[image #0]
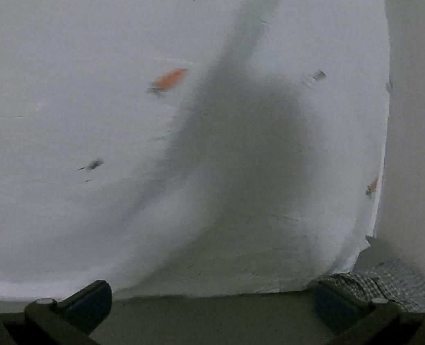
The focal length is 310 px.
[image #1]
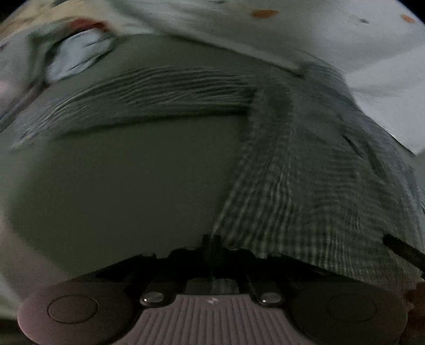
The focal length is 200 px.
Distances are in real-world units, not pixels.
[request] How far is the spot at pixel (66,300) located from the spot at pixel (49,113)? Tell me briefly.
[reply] About 25.7 centimeters, straight-line.
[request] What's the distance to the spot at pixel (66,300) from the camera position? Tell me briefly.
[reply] Approximately 4.9 centimeters.
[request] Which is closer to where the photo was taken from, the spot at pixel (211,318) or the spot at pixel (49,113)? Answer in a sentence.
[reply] The nearer one is the spot at pixel (211,318).
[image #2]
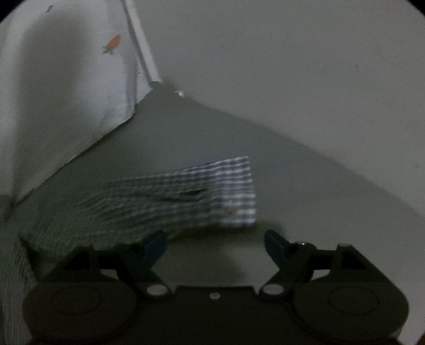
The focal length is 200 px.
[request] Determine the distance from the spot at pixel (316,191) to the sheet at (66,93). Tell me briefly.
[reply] 58.4 centimeters
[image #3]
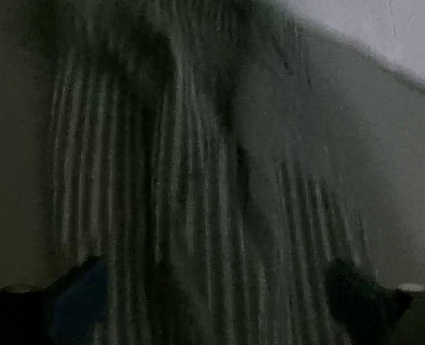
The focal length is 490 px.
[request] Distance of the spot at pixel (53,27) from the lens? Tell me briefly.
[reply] Looks like 35.3 centimeters.
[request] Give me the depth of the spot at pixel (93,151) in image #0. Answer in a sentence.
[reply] That's 54.8 centimeters.
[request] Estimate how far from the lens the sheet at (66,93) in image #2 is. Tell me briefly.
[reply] 36.3 centimeters.
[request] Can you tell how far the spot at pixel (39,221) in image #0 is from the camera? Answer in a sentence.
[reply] Its depth is about 55.2 centimeters.
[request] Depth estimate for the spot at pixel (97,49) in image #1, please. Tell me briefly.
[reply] Approximately 27.4 centimeters.
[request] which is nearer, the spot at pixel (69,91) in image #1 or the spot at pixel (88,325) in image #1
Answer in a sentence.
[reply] The spot at pixel (88,325) in image #1 is nearer the lens.
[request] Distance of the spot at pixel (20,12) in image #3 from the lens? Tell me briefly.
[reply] 34.4 centimeters, roughly.
